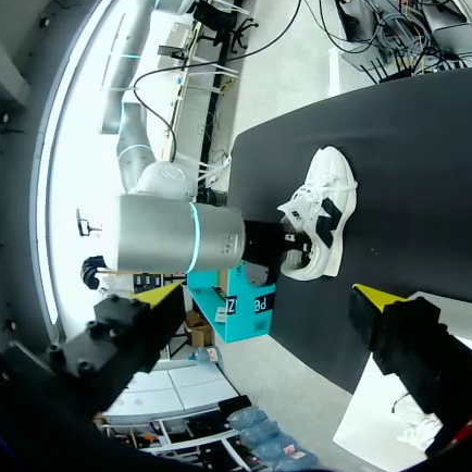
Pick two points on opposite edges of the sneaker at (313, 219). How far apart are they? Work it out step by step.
Actual span ≈ 28.1 cm
Edges: (298, 278), (332, 147)
Apparent span = sqrt((332 - 298)^2 + (278 - 147)^2) = 135 px
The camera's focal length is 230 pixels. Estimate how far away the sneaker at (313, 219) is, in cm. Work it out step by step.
Depth = focal length * actual span / apparent span = 230 * 28.1 / 135 = 47.9 cm
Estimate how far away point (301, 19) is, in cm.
175.4
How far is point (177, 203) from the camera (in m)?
0.27
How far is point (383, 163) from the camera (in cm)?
39.8
